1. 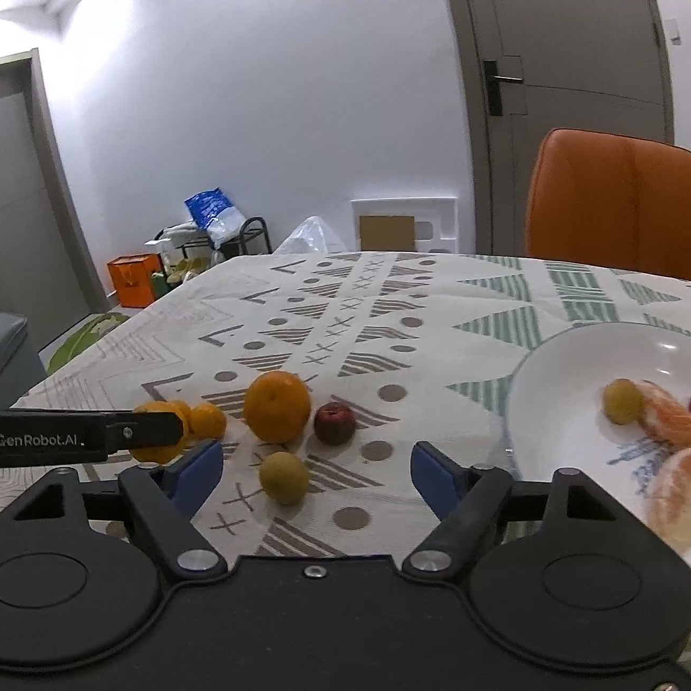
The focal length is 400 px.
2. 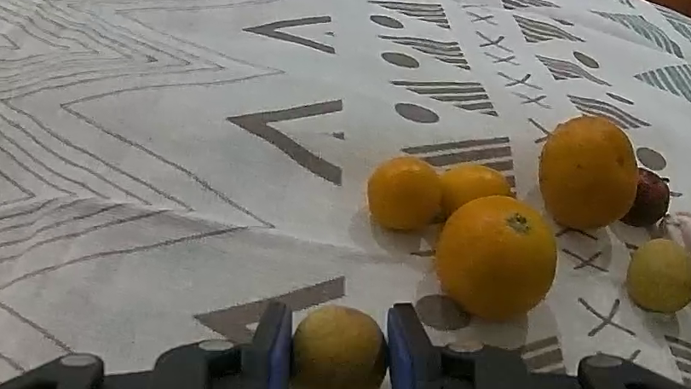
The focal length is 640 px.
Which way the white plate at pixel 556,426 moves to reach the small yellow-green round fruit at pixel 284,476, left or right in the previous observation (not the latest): left.
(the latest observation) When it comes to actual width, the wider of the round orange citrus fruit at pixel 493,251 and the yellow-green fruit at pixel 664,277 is the round orange citrus fruit.
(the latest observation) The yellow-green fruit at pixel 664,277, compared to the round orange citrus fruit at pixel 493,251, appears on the right side in the image.
